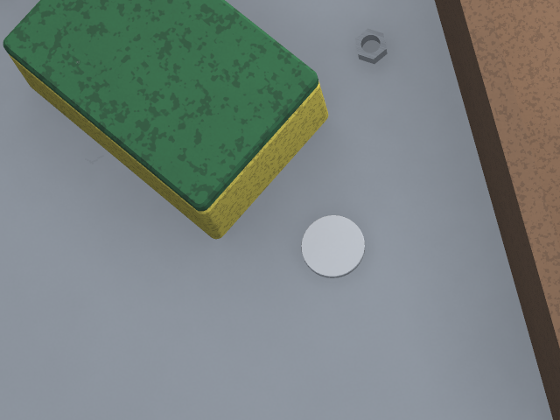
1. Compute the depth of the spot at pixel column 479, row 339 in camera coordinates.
Approx. 68.0 cm
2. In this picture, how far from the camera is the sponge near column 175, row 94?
Approx. 67.3 cm
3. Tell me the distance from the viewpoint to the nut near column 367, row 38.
Approx. 71.0 cm
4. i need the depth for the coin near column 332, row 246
Approx. 69.2 cm
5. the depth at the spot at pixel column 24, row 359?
Approx. 69.6 cm
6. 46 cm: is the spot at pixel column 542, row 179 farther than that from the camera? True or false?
True
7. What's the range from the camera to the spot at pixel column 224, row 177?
Approx. 66.4 cm
